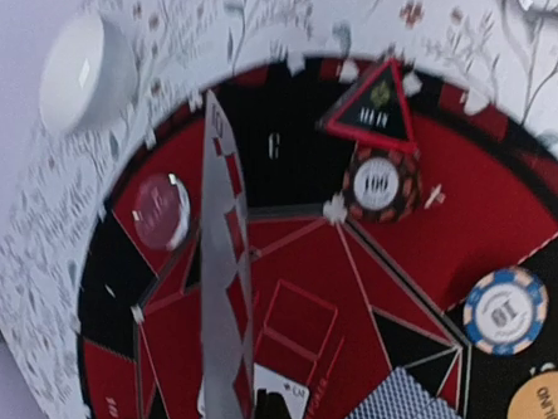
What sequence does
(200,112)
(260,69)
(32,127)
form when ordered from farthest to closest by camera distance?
(32,127)
(200,112)
(260,69)

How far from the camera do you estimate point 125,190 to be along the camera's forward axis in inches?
14.80

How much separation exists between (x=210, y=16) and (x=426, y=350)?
30.1cm

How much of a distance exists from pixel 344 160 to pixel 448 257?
0.09m

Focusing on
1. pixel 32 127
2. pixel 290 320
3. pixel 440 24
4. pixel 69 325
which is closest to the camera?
pixel 440 24

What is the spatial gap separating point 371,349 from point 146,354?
20.4cm

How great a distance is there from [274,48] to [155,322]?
9.44 inches

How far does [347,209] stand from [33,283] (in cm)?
42.9

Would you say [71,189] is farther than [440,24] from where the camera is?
Yes

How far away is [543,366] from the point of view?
7.32 inches

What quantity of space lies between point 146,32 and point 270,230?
24.6 centimetres

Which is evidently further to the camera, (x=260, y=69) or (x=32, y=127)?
(x=32, y=127)

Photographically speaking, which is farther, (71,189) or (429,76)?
(71,189)

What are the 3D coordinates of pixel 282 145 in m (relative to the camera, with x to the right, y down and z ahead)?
(0.002, -0.043, 0.286)

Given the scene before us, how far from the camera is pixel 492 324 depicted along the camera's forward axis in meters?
0.18

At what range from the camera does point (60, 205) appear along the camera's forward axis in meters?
0.45

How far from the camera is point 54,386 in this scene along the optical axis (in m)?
0.44

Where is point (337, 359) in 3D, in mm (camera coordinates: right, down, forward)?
(36, 92, 251)

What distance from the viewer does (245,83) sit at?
0.31 m

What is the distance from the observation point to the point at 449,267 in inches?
8.68

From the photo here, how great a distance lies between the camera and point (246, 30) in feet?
1.02

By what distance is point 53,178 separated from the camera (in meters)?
0.46

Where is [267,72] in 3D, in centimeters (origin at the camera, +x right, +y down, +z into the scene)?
(-0.8, -9.8, 29.7)
